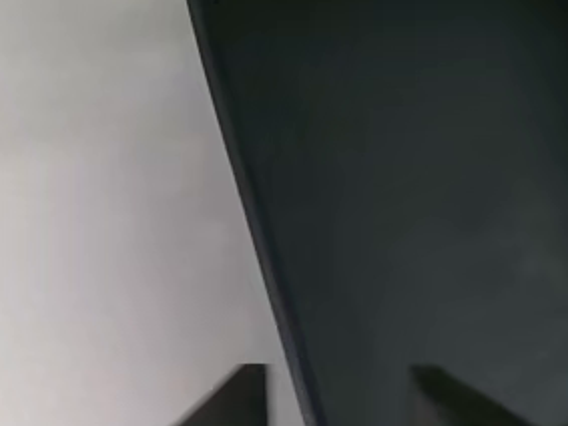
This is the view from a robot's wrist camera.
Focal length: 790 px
[request] What is the distance between the camera and the point at (163, 183)?
A) 335 millimetres B) 210 millimetres
[reply] B
[request] What is the distance between the camera and the point at (554, 11)?
A) 227 millimetres B) 73 millimetres C) 129 millimetres
[reply] A
[request] What is the distance between the camera and the point at (398, 35)?
A) 339 millimetres B) 520 millimetres C) 143 millimetres D) 220 millimetres
[reply] D
[request] What is the distance between the camera and the point at (302, 115)?
A) 217 millimetres B) 1033 millimetres C) 473 millimetres
[reply] A
[request] What is the distance between the camera and the point at (472, 91)?
A) 742 millimetres B) 1351 millimetres C) 407 millimetres D) 224 millimetres
[reply] D
